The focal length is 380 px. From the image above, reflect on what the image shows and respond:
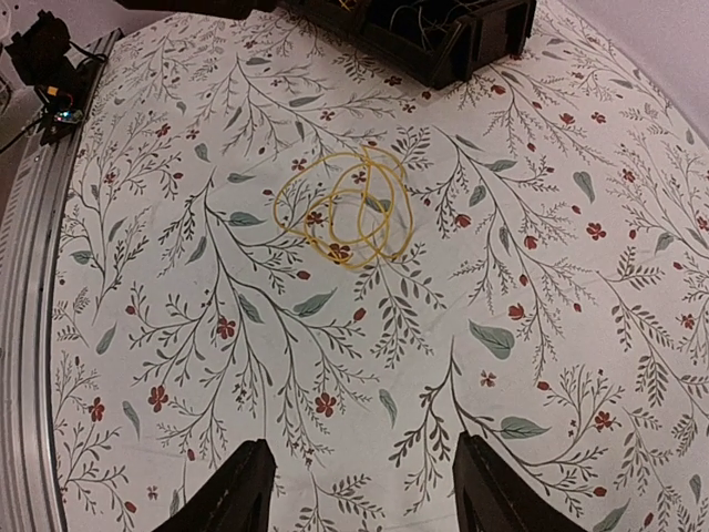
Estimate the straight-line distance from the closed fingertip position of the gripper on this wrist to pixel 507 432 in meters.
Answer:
0.15

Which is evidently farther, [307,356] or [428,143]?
[428,143]

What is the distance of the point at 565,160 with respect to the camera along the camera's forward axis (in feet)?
0.94

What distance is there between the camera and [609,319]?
22.3 cm

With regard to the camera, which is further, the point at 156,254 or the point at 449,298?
the point at 156,254

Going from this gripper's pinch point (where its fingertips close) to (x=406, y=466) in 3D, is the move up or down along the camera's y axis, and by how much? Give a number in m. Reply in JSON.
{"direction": "down", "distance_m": 0.068}

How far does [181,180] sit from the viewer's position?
319 millimetres

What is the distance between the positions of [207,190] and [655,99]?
0.49 m

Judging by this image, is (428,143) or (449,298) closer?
(449,298)

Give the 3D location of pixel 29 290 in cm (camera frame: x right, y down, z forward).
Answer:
(-33.6, 2.8, 28.7)

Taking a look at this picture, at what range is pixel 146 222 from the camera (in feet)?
0.99

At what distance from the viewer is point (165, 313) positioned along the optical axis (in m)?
0.26

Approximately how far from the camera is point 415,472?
19.9cm

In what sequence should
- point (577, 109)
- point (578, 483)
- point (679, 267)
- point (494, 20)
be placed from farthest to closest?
point (577, 109) → point (494, 20) → point (679, 267) → point (578, 483)

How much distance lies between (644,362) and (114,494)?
393 millimetres

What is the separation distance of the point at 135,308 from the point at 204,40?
39.2 centimetres

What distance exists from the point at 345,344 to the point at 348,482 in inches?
3.48

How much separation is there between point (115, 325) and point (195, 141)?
19.2 cm

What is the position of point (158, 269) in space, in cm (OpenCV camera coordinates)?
(-16.0, 0.5, 27.9)

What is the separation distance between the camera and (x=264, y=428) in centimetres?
21.9

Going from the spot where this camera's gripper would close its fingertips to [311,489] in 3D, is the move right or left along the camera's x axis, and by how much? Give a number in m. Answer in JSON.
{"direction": "left", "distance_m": 0.028}

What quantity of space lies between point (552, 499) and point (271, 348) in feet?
0.68

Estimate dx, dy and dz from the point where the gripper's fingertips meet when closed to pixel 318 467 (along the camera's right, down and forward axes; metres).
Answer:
(-0.024, 0.071, 0.113)

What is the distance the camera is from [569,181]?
27.5cm

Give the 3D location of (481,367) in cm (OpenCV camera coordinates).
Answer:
(7.9, 6.5, 22.2)

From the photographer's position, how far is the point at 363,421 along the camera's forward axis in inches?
8.50

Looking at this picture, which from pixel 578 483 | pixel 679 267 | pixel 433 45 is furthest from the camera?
pixel 433 45
